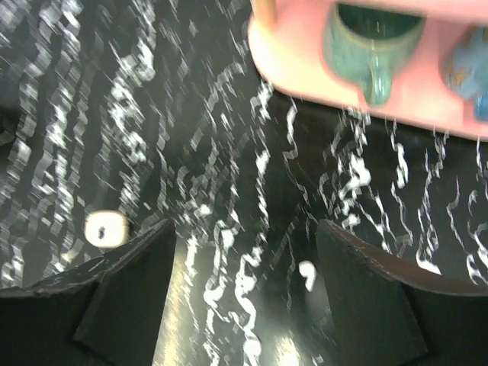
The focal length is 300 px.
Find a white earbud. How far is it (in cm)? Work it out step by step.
Position in the image: (105, 226)
Endpoints: (85, 229), (128, 229)
Apparent span = 128 - 85 = 43 px
Physical span ≈ 5.7 cm
Distance from the camera = focal length · physical span / apparent span = 300 · 5.7 / 43 = 39.8 cm
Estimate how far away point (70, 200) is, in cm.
42.9
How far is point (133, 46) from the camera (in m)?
0.469
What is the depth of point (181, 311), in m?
0.378
